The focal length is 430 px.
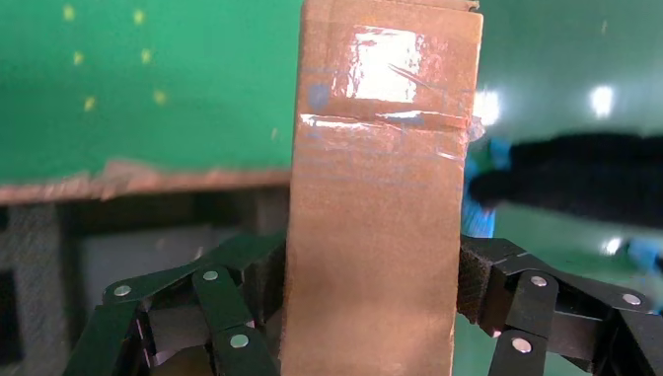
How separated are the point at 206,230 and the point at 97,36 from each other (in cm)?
27.0

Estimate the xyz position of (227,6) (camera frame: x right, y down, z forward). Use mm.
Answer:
(-136, -237, 572)

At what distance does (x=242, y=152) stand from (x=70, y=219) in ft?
0.720

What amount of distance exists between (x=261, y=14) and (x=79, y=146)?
28.5 centimetres

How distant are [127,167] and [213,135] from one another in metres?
0.111

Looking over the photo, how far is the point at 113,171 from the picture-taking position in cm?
52.7

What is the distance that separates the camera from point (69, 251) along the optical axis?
0.511 metres

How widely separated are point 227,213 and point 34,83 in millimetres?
266

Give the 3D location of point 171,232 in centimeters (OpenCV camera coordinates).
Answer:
(-21.2, 5.9, 57.1)

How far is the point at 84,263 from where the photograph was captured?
523mm

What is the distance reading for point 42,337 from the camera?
493mm

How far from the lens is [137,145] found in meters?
0.536

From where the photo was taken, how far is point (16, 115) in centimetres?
49.1

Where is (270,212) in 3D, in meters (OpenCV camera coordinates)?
(-0.080, 0.033, 0.571)

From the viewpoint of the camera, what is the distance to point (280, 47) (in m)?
0.597

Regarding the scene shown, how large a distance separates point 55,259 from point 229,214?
0.207m

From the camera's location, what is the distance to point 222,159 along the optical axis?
572 mm

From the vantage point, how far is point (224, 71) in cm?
57.2
